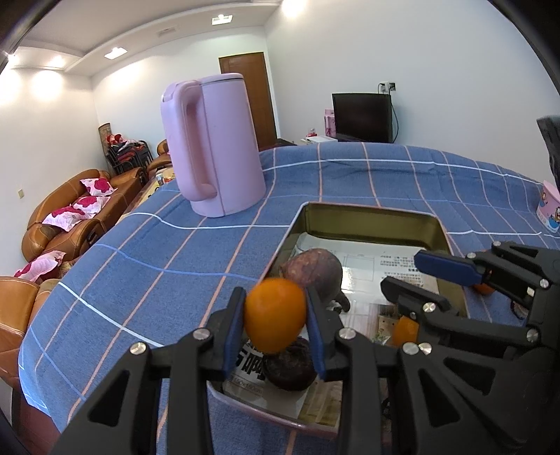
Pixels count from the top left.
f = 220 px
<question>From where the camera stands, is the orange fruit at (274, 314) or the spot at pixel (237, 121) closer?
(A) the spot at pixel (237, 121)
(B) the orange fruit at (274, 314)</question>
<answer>(B)</answer>
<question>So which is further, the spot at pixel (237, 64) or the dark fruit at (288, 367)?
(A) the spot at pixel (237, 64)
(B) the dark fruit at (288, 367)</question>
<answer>(A)</answer>
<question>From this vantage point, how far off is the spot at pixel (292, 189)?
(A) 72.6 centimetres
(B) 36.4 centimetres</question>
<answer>(B)</answer>
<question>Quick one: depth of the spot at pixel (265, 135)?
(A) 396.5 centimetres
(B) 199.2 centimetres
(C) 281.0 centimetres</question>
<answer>(A)</answer>
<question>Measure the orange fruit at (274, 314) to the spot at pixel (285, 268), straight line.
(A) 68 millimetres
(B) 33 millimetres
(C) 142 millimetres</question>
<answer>(A)</answer>
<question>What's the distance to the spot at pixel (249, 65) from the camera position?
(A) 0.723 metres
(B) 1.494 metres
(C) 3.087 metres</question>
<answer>(C)</answer>
